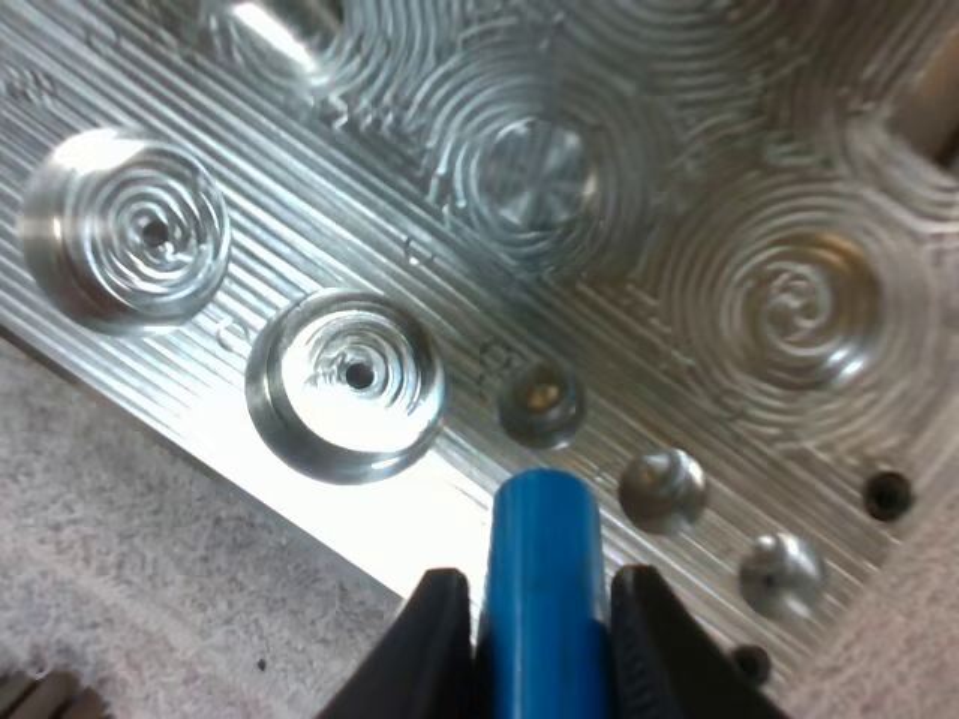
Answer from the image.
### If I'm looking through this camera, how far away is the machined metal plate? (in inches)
around 7.2 inches

